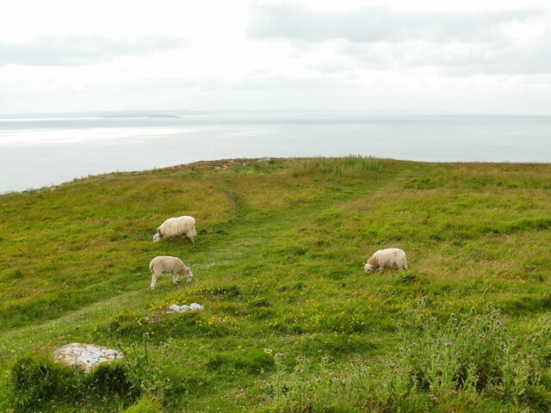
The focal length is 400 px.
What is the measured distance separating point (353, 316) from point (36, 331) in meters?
10.2

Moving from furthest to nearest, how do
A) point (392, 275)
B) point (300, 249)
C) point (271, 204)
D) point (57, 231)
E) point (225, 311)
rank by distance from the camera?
point (271, 204)
point (57, 231)
point (300, 249)
point (392, 275)
point (225, 311)

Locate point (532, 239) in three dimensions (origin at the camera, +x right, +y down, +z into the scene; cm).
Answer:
(1333, 172, 2080)

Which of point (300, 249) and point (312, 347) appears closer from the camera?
point (312, 347)

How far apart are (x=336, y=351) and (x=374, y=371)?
147cm

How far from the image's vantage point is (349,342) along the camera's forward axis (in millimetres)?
10594

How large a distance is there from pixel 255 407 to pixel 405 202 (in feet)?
82.5

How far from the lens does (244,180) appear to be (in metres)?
43.8

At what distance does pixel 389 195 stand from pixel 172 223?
18345mm

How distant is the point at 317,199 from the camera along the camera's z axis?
35062 mm

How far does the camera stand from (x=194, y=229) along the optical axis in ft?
81.8

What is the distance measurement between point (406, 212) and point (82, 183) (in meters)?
34.2

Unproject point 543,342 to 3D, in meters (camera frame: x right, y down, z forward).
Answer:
(5.53, 2.81, 8.27)

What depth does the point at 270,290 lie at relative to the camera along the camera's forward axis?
49.9 feet

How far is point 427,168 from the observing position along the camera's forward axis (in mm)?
49188

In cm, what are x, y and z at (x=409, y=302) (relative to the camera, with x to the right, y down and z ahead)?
(430, 308, 1288)

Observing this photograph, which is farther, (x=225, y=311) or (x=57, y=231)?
(x=57, y=231)

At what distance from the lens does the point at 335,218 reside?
88.6 feet

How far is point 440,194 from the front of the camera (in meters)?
32.4

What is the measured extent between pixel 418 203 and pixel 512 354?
2142 cm

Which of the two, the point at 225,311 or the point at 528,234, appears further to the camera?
the point at 528,234

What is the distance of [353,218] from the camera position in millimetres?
26797

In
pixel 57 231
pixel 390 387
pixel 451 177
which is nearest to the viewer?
pixel 390 387
